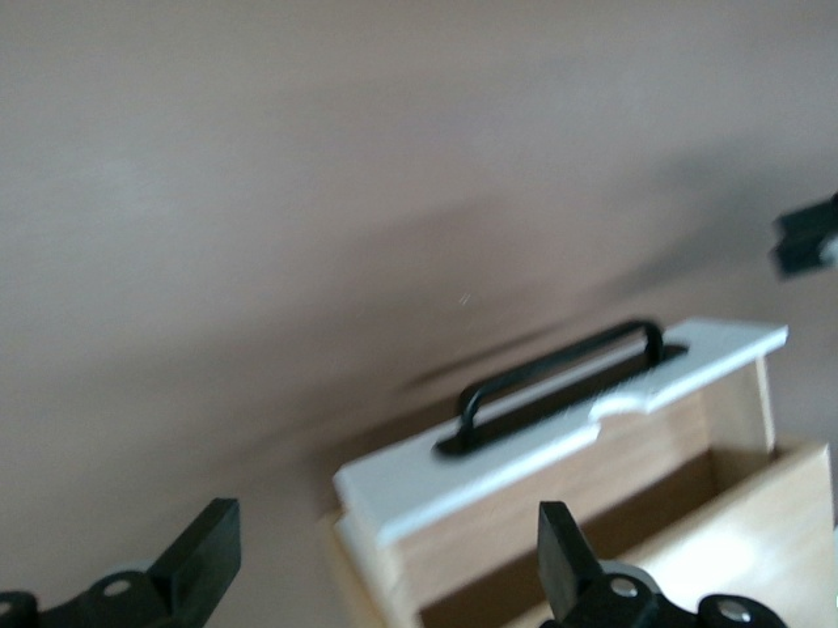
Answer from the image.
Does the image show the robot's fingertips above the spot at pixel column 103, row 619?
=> yes
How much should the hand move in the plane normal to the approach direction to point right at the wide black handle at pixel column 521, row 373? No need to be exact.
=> 0.08 m right and 0.01 m up
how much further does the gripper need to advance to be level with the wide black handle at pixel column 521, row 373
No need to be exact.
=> 0.20 m
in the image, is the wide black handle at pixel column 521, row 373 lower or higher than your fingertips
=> higher
